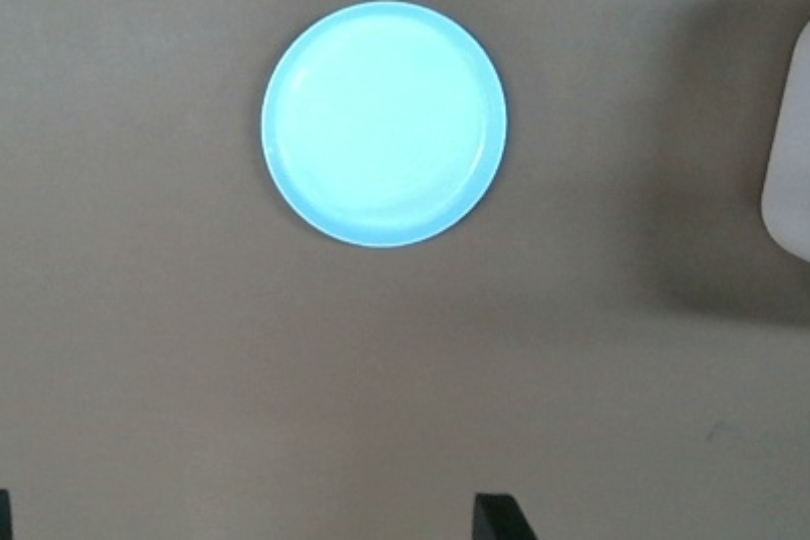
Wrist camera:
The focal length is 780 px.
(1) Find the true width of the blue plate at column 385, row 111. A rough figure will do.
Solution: 0.19 m wide.
